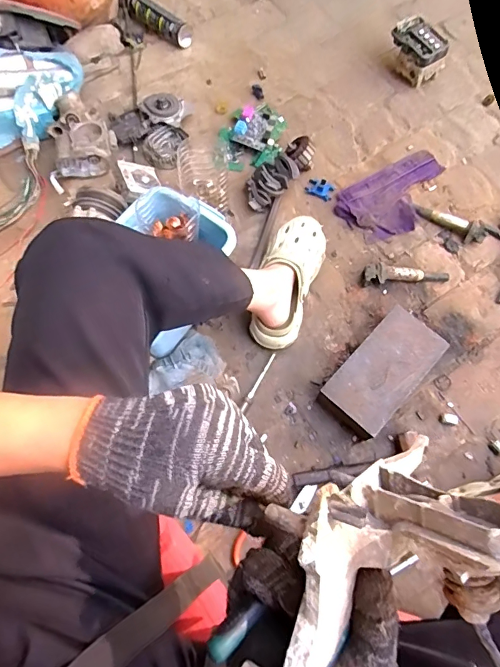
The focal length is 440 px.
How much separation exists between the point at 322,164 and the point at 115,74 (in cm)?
57.1

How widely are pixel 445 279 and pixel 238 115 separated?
59.0 centimetres

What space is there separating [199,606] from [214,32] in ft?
4.096

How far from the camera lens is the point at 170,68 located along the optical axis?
1.089m

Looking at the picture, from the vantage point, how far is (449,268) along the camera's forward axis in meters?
0.898

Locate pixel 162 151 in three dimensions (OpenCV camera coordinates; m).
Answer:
(-0.192, -0.400, 0.973)

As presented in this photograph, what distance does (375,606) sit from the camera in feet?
0.796

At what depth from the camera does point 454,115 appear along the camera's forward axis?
1006 millimetres

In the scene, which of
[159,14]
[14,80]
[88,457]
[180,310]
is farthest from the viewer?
[159,14]

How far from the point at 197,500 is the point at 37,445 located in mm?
107

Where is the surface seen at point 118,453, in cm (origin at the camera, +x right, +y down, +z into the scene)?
(-7.8, 7.1, 26.1)

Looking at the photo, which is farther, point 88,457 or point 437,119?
point 437,119

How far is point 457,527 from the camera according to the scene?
198mm

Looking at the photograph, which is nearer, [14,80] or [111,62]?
[14,80]

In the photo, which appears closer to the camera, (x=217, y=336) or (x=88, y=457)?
(x=88, y=457)

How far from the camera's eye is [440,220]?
0.914m

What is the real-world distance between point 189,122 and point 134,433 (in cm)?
92.6

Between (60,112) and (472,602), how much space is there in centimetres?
111.8

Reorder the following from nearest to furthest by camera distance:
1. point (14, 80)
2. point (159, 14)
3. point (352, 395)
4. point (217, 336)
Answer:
point (352, 395)
point (217, 336)
point (14, 80)
point (159, 14)

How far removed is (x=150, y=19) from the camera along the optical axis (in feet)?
3.685

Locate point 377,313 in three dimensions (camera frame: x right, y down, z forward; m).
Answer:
(0.253, -0.039, 0.873)

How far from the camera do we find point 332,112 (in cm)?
102.5

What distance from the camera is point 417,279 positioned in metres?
0.877
